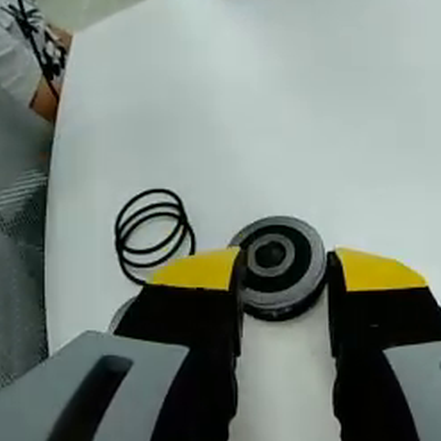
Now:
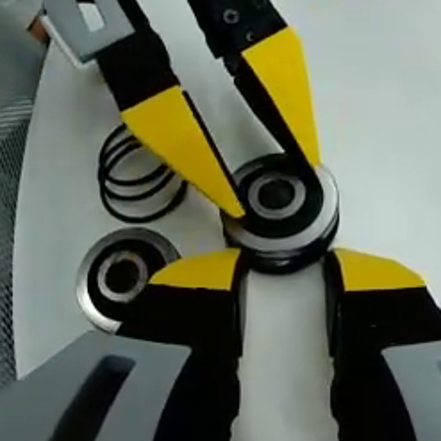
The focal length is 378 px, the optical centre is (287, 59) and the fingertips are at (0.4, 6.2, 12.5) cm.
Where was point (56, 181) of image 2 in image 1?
[76, 249]
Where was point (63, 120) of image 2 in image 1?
[77, 193]
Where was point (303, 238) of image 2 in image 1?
[296, 284]
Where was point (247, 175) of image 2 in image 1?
[244, 239]
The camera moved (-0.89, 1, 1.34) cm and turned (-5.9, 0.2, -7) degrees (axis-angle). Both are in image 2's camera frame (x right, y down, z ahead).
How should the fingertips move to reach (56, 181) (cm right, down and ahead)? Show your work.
In image 1: (76, 249)
Lens distortion: too large to triangulate
Depth by eye ~ 15.9 cm
Right of the camera ~ -11.8 cm
Down from the camera ~ 6.2 cm
From the fingertips = (right, down, depth) - fingertips = (-11.8, 6.2, 15.9) - (0.4, 6.2, 12.5) = (-12.2, 0.0, 3.4) cm
Would the fingertips close on that exact spot? no
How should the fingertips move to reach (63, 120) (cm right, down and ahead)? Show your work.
In image 1: (77, 193)
Lens distortion: too large to triangulate
Depth by eye ~ 19.4 cm
Right of the camera ~ -13.3 cm
Down from the camera ~ 3.6 cm
From the fingertips = (right, down, depth) - fingertips = (-13.3, 3.6, 19.4) - (0.4, 6.2, 12.5) = (-13.7, -2.6, 6.9) cm
Would the fingertips close on that exact spot? no
